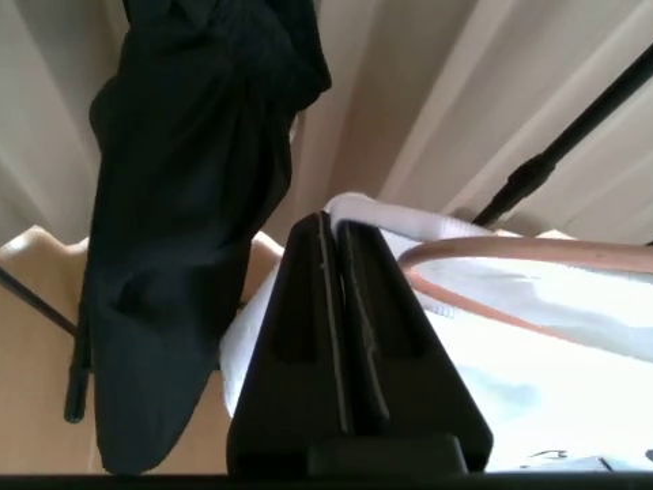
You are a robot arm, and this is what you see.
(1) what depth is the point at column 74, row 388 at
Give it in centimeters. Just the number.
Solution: 105.8
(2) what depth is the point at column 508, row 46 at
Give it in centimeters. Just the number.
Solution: 77.5
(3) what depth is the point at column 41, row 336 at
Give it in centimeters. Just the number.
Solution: 110.6
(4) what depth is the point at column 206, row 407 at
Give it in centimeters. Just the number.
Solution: 110.2
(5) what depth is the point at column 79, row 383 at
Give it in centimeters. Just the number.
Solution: 106.6
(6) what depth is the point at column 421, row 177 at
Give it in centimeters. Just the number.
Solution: 112.8
